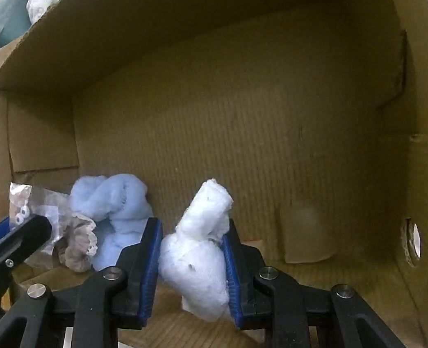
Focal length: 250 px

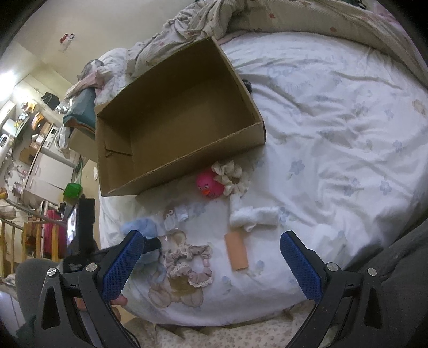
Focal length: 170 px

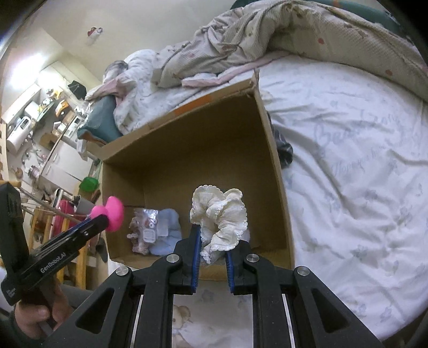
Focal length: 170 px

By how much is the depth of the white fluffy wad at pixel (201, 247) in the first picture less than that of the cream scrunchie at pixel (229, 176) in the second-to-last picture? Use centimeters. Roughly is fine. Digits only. 13
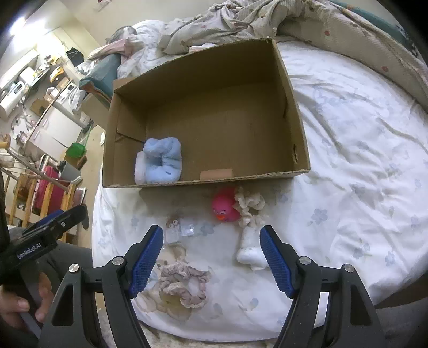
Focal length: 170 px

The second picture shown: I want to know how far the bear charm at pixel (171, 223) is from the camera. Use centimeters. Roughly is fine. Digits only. 26
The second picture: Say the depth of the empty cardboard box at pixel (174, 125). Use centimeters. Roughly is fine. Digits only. 31
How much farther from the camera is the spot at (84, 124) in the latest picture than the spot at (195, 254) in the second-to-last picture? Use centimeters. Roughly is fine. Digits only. 192
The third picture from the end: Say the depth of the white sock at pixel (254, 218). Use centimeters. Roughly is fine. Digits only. 19
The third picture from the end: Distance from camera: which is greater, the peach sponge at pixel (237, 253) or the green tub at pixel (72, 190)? green tub
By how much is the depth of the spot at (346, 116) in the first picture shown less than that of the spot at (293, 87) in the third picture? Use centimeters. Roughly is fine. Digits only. 17
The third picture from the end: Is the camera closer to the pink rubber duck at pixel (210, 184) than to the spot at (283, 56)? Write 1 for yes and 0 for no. 1
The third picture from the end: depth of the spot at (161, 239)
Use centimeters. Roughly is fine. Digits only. 26
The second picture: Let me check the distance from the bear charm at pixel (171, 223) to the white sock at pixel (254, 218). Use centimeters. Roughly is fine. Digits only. 14
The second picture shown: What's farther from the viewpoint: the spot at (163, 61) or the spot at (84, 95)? spot at (84, 95)
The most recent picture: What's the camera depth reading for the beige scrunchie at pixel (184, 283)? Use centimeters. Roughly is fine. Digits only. 20
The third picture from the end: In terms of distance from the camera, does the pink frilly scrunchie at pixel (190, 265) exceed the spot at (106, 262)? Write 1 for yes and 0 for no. 1
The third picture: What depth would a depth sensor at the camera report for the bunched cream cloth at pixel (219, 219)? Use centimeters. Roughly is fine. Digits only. 10
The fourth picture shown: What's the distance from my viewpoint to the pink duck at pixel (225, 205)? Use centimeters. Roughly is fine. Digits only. 20
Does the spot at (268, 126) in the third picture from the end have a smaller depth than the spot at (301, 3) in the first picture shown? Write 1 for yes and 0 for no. 0
